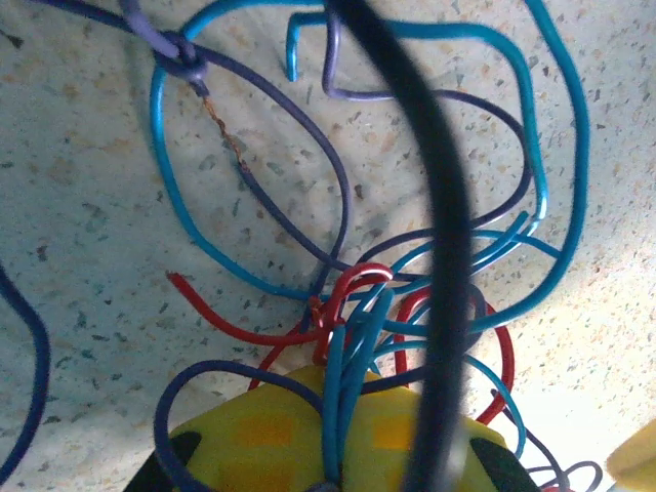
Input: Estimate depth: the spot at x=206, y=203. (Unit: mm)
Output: 75
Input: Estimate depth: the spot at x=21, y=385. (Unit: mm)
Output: 72
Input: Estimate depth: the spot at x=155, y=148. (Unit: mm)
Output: 67
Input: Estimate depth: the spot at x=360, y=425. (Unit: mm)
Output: 65
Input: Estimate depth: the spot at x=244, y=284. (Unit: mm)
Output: 84
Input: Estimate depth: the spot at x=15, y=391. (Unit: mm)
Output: 72
